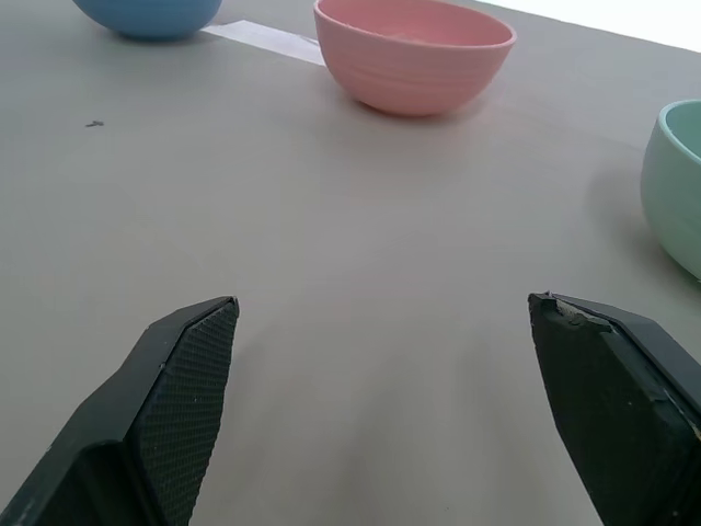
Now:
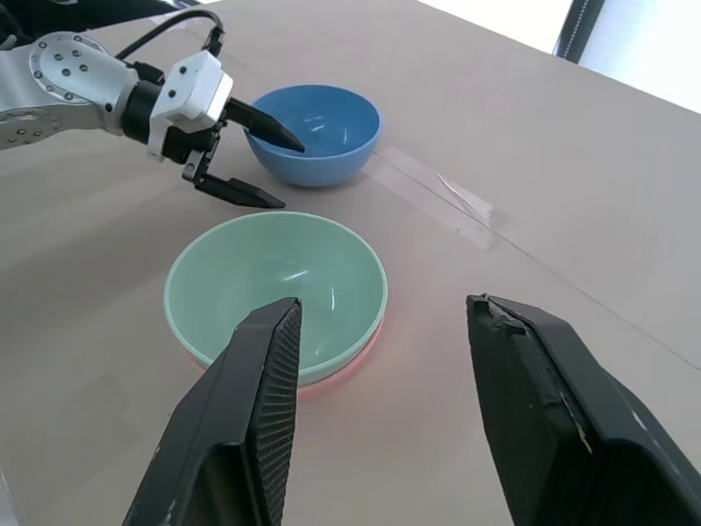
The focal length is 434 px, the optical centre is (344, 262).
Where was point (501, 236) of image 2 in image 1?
hidden
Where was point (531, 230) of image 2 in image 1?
hidden
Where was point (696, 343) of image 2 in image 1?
[589, 132]
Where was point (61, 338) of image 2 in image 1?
out of view
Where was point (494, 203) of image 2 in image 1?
hidden
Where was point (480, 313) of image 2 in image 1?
on the gripper
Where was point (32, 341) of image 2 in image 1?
out of view
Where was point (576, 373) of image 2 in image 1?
on the gripper
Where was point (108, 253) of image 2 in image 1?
out of view
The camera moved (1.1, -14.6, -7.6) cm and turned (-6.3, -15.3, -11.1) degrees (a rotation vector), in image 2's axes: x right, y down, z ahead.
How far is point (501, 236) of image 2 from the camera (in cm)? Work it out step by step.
Match in image 1: hidden, so can't triangulate
Depth ~ 39.1 cm
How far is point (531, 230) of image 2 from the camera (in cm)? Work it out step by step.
Match in image 1: hidden, so can't triangulate
Depth ~ 39.6 cm
